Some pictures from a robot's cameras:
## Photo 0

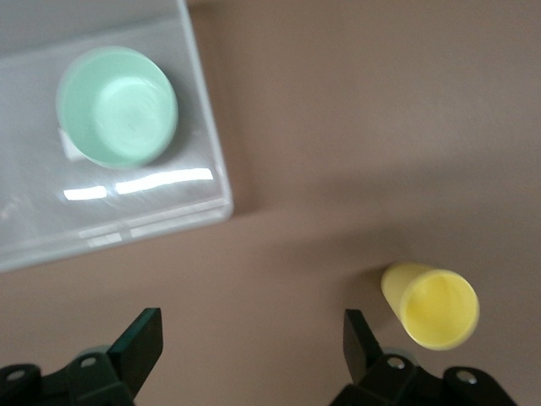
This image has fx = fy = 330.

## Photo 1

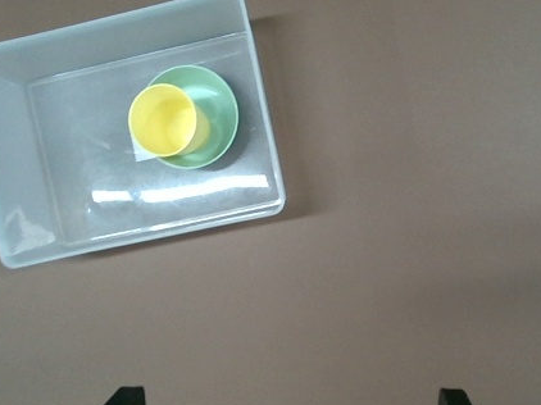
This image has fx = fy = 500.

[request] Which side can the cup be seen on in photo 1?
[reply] Left.
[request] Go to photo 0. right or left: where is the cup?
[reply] Right.
